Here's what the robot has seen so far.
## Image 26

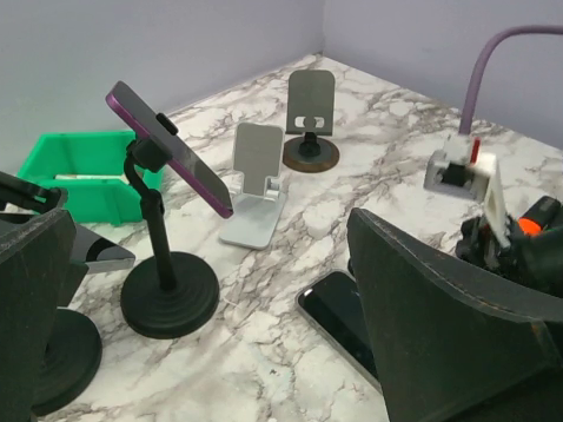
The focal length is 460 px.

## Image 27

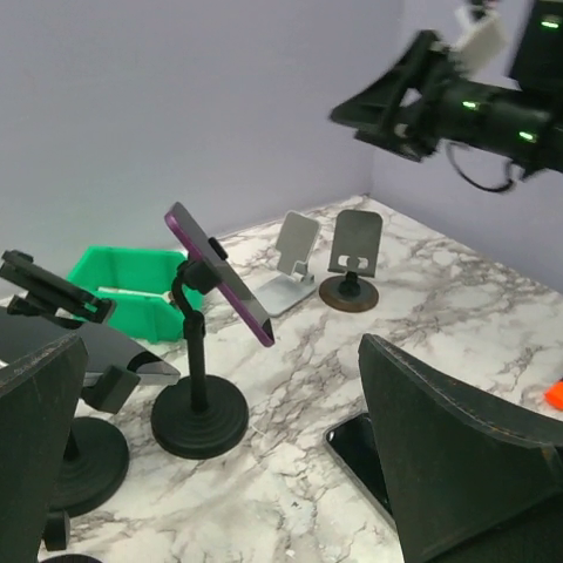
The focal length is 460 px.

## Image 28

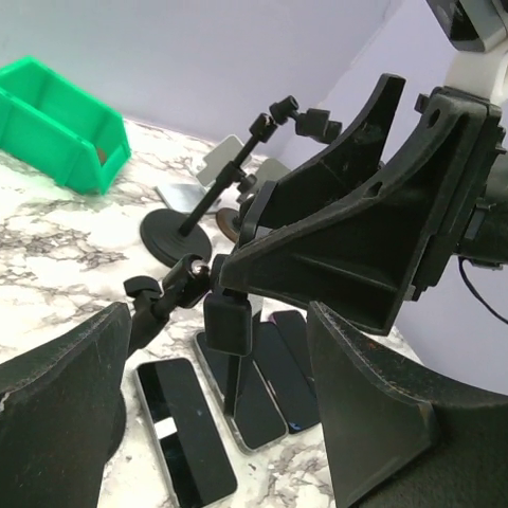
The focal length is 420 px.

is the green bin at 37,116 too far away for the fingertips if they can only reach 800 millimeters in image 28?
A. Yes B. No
B
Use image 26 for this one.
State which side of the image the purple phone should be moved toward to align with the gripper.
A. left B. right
B
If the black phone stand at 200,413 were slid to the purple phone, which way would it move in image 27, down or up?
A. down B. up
B
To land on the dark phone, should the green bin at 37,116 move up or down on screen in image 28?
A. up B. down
B
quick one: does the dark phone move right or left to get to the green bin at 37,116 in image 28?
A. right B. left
B
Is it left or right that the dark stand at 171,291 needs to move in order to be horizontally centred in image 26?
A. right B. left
A
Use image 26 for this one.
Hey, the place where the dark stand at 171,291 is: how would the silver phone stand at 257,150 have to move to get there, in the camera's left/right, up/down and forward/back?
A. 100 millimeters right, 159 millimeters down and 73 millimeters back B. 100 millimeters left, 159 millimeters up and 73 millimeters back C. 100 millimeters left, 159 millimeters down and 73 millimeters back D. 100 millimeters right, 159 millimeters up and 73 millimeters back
C
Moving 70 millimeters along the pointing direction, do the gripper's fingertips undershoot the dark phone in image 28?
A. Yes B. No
A
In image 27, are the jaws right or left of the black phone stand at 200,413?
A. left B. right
B
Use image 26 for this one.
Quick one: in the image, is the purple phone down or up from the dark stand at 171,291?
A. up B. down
A
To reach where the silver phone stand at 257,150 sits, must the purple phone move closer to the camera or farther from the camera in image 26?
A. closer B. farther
B
